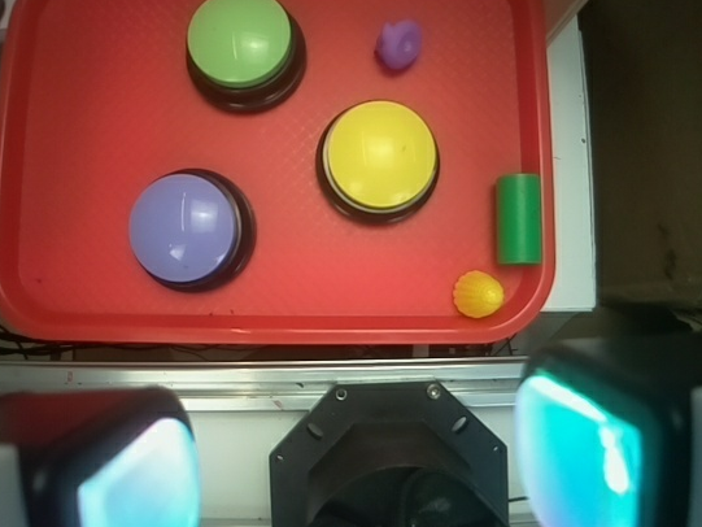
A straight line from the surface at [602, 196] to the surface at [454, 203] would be 0.120 m long.
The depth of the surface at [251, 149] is 0.310 m.
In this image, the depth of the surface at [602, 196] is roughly 0.323 m.
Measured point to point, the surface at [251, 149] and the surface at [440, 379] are 0.211 m apart.
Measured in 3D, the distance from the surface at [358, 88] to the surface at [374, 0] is 0.073 m.
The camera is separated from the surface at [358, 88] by 0.314 m.
